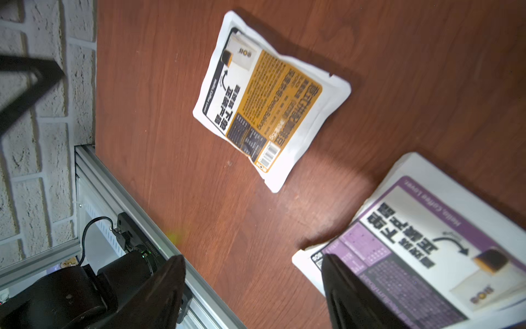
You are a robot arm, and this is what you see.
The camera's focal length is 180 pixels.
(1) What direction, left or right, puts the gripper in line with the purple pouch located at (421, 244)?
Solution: right
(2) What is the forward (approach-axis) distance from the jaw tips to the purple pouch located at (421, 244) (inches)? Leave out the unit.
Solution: 0.9
